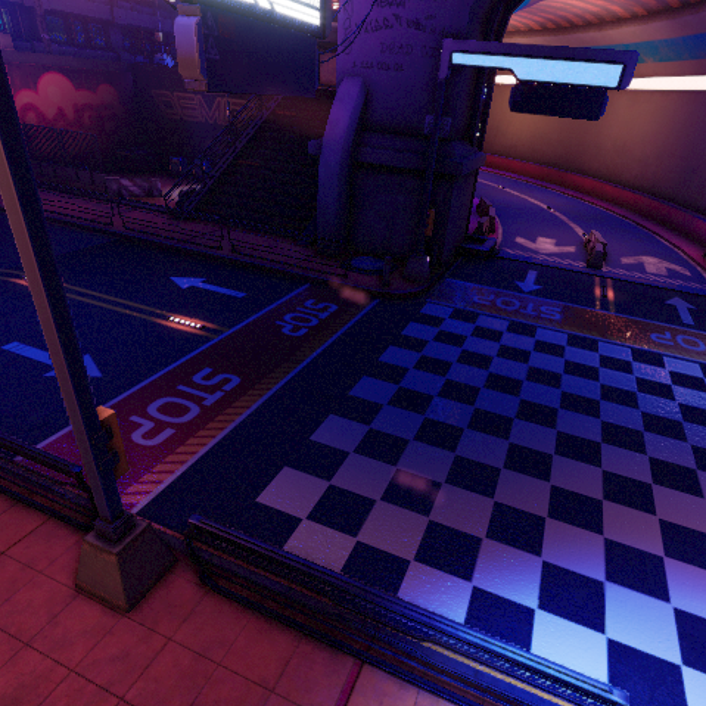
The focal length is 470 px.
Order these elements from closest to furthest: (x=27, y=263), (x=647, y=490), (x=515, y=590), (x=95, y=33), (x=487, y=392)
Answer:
(x=27, y=263)
(x=515, y=590)
(x=647, y=490)
(x=487, y=392)
(x=95, y=33)

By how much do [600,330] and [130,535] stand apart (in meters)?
14.3

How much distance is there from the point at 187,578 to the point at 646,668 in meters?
6.02

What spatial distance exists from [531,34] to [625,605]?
46.8 meters

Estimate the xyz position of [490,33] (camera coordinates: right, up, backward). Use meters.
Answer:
(5.02, 11.57, -17.41)

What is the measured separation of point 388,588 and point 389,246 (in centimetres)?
1486

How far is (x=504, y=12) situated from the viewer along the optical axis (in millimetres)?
18705

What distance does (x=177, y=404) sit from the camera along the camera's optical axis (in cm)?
1004

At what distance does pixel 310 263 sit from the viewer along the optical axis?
59.6 feet

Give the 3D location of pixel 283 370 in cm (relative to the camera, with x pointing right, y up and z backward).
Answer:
(-164, -45, -1149)

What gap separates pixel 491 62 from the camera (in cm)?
1383

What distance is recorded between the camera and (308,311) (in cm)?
1466

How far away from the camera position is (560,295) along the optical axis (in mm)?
17449

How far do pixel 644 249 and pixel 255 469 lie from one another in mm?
24866

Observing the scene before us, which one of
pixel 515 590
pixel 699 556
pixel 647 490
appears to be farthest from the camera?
pixel 647 490

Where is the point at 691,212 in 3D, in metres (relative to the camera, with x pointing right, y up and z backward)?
(20.30, 8.34, -27.48)

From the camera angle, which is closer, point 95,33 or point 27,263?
point 27,263

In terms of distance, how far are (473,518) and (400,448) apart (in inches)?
80.1

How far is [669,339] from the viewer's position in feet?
47.6

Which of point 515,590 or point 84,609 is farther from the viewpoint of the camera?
point 515,590

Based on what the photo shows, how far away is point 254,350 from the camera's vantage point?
12312 millimetres

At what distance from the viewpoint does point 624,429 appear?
1009cm

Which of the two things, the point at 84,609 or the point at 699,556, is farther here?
the point at 699,556
